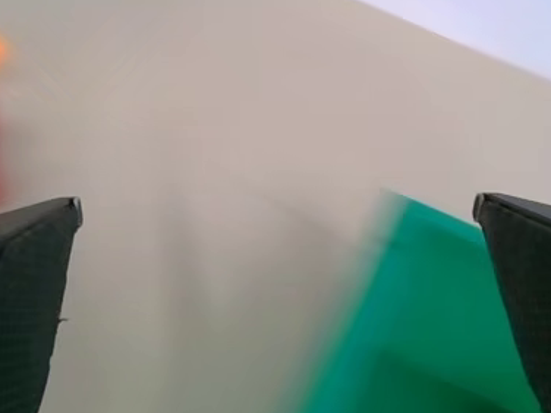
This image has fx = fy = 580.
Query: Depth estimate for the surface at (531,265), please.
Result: 8.6cm or so.
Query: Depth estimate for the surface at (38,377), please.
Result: 8.1cm or so.
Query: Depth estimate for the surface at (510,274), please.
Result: 9.3cm or so.
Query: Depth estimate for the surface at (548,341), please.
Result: 8.2cm or so.
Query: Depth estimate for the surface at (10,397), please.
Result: 7.2cm or so.
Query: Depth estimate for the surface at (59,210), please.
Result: 9.0cm or so.
